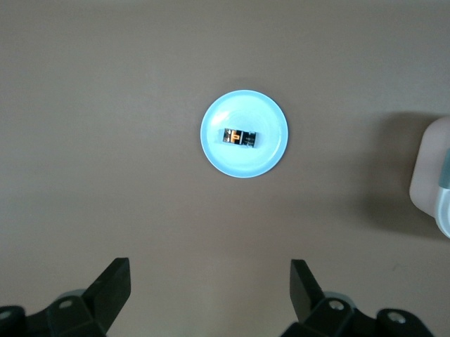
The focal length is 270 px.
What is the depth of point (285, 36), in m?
0.557
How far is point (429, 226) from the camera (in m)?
0.578
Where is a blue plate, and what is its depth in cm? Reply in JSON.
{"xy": [244, 110], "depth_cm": 58.2}
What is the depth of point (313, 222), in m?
0.605
